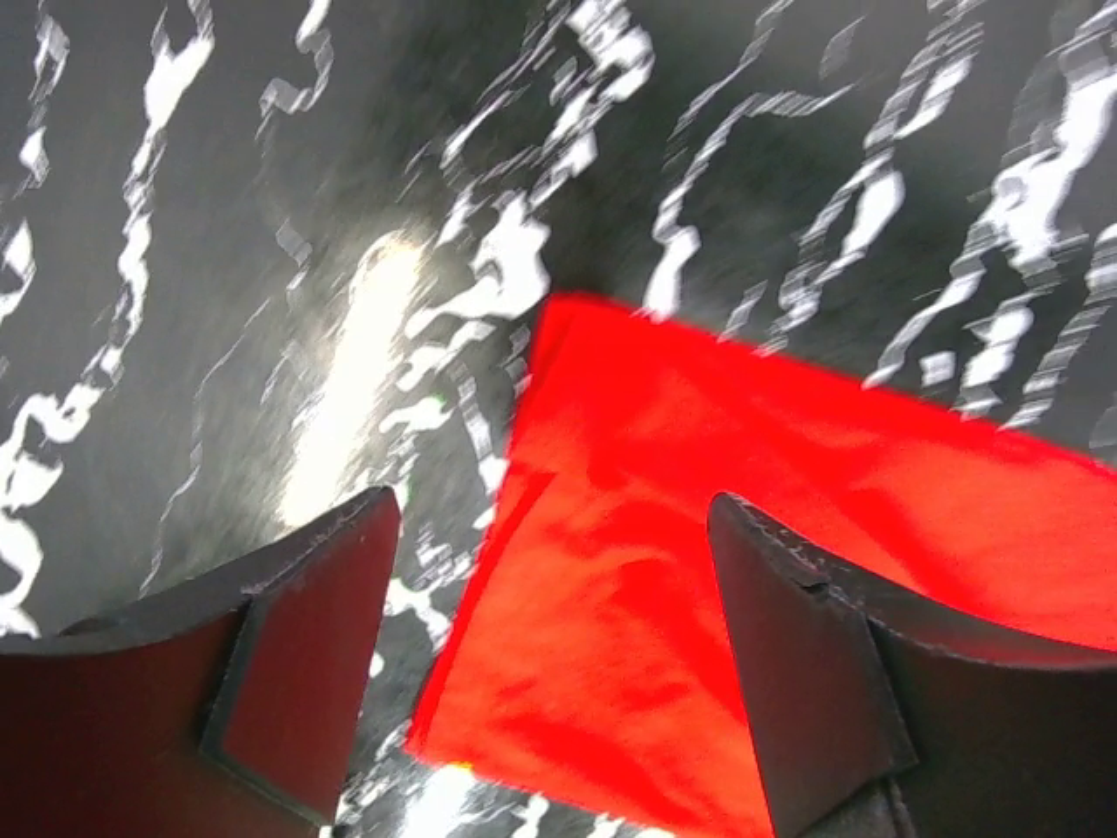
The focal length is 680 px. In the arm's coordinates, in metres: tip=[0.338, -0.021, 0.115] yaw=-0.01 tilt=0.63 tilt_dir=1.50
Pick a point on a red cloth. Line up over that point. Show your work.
Red cloth: at (583, 685)
Where the gripper would land: (543, 407)
Gap right in the image ≈ 0.017 m
Gap up in the image ≈ -0.117 m
Image right, in the arm's axes = (cos(yaw), sin(yaw)) = (cos(-0.01), sin(-0.01)) = (1.000, -0.010)
Image up, in the arm's axes = (-sin(yaw), cos(yaw)) = (0.010, 1.000)
Move = gap right × image right + gap up × image up = 0.017 × (1.000, -0.010) + (-0.117) × (0.010, 1.000) = (0.016, -0.117) m
New position = tip + move = (0.338, -0.021) + (0.016, -0.117) = (0.354, -0.138) m
Length of the move = √(0.016² + (-0.117)²) = 0.118 m
Already lined up (within 0.02 m)? 0.118 ≥ 0.02, so no
